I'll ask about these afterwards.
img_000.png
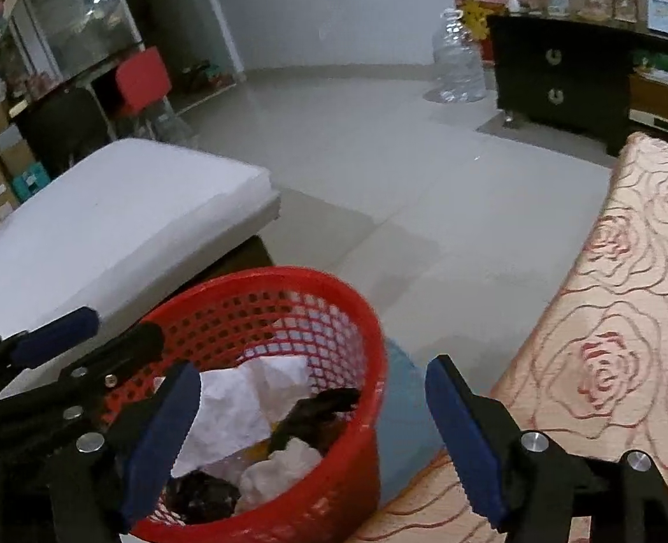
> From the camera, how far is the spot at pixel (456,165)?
4.0 feet.
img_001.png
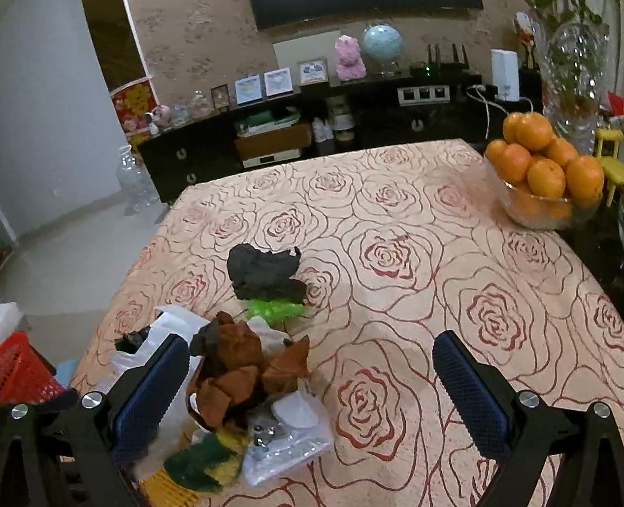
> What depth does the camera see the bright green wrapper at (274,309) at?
1.0 feet.
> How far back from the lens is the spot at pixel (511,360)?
0.7 feet.
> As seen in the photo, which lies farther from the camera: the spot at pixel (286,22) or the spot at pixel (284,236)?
The spot at pixel (286,22).
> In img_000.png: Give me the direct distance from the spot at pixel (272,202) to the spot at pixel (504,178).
2.8 feet.
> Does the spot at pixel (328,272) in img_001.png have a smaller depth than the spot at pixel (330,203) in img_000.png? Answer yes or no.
Yes.
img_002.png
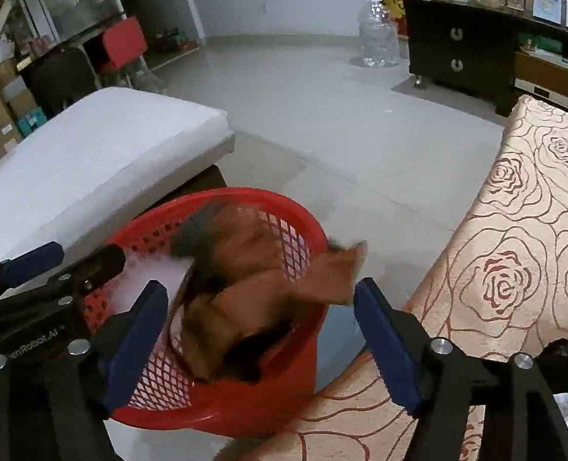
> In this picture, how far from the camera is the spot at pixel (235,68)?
6.8 feet.
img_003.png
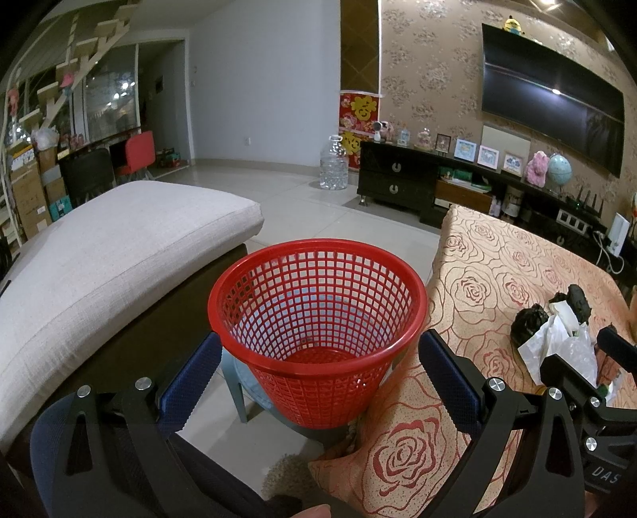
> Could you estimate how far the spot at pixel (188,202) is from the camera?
1.7 feet.
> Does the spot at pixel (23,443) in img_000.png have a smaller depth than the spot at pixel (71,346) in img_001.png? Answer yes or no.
Yes.
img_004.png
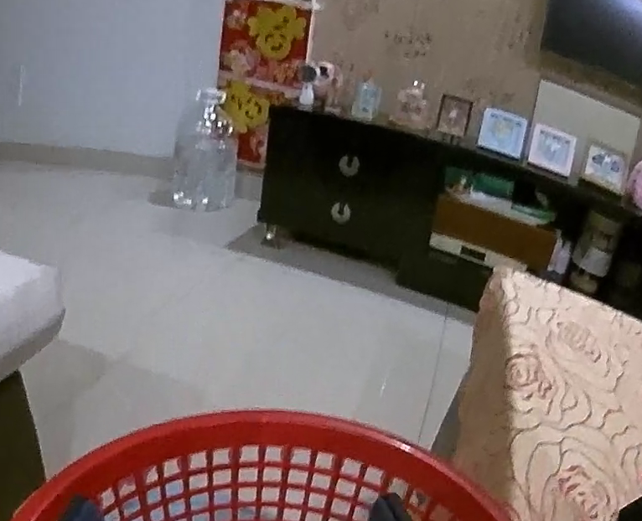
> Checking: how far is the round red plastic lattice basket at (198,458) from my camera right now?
0.8 feet.
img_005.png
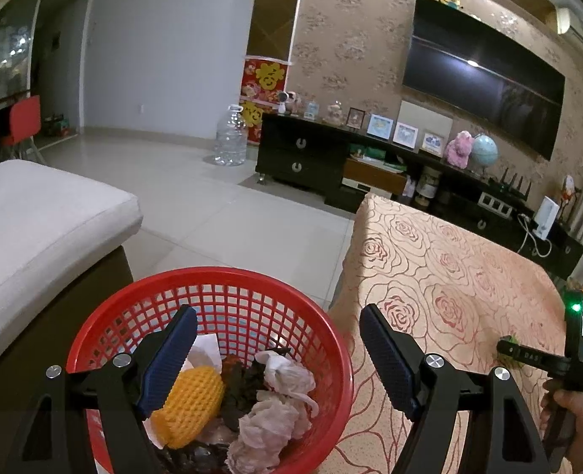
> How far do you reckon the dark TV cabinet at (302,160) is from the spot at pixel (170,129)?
4.8 feet.
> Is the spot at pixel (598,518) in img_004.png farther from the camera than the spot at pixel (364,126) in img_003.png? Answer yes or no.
No.
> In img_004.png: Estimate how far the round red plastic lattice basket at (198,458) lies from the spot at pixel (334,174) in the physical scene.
4.2 feet.
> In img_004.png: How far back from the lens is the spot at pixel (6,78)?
7.2 feet.
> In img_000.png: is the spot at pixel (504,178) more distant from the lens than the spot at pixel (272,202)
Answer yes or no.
Yes.
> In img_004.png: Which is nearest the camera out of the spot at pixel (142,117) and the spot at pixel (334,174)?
The spot at pixel (334,174).
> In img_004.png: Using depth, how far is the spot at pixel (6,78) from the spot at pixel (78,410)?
7.2 feet.
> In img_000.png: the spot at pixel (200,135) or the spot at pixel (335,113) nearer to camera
The spot at pixel (335,113).
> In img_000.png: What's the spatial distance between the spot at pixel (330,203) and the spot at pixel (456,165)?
1.4 feet.
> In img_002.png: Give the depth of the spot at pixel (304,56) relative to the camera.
6.3 feet.
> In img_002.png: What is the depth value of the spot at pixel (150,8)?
11.0 feet.
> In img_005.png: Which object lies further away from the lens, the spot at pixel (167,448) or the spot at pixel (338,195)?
The spot at pixel (338,195).
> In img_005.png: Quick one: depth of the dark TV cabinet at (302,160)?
4.6 feet.
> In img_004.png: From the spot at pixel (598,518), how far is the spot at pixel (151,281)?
4.0 feet.
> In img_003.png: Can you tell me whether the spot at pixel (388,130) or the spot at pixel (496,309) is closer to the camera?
The spot at pixel (496,309).
